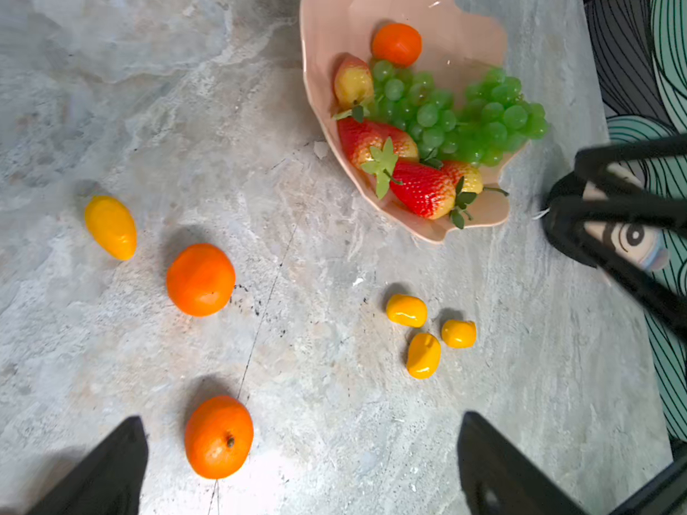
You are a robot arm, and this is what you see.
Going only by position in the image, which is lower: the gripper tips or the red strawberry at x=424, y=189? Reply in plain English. In the image, the gripper tips appear lower than the red strawberry at x=424, y=189.
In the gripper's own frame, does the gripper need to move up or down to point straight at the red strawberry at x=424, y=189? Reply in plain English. In the gripper frame, the vertical direction toward the red strawberry at x=424, y=189 is down.
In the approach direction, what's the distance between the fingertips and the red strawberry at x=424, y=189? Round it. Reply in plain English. To be level with the red strawberry at x=424, y=189, the gripper must still advance 21 cm.
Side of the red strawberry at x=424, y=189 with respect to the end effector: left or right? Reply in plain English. Measured against the claw, the red strawberry at x=424, y=189 lies right.
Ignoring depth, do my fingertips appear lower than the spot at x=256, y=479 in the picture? No.
